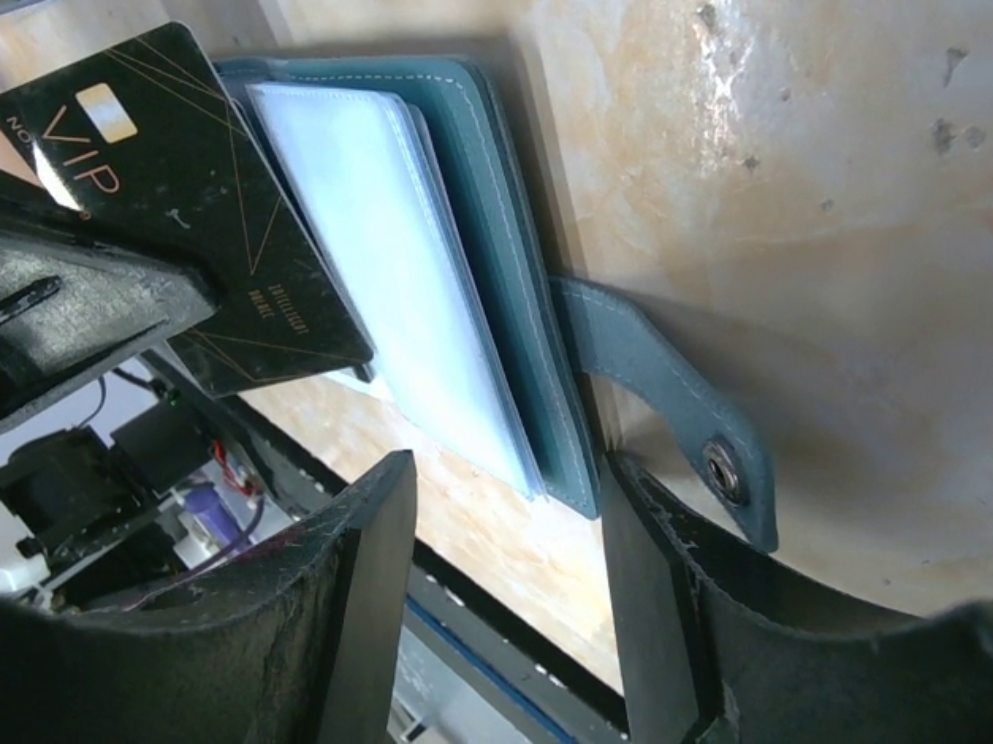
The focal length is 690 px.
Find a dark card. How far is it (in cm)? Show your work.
Location: (127, 130)
Edges: (82, 60), (274, 382)
Size in the image = √((274 − 82)² + (382 − 60)²) = 375 px
Actual size ≈ 8.5 cm
Depth = focal length × actual size / size in the image = 690 × 8.5 / 375 = 15.6 cm
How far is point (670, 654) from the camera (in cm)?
8.2
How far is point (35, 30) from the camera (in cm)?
27.1
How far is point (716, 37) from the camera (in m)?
0.079
